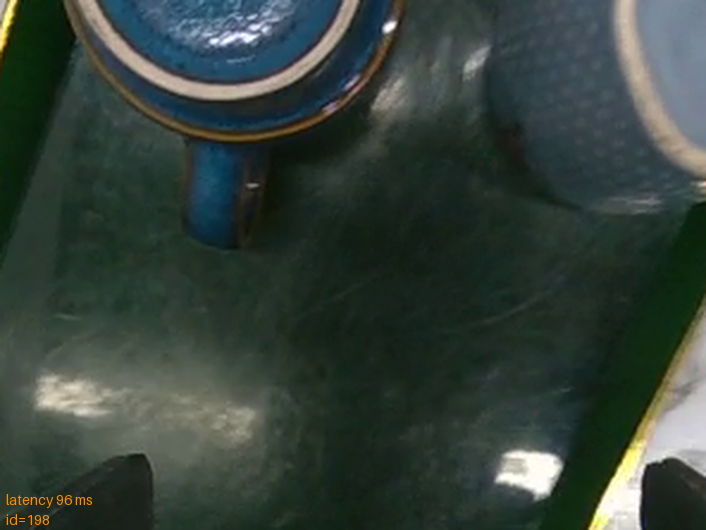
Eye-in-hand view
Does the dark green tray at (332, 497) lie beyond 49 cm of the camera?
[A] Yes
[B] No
B
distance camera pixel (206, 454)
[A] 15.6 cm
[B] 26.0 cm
B
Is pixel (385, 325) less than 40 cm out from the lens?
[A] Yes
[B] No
A
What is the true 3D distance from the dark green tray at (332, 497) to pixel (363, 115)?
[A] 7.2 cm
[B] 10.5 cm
B
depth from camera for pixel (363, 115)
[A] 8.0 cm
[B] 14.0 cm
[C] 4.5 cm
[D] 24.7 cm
D
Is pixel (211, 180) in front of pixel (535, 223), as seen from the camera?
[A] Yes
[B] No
A
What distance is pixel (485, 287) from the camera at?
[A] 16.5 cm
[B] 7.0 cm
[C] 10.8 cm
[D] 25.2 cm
D
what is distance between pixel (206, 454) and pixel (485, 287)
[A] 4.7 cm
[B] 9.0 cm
B
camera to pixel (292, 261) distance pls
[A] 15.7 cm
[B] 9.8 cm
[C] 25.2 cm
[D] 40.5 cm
C
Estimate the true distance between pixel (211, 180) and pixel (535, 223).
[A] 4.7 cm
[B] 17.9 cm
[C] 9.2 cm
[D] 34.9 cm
C
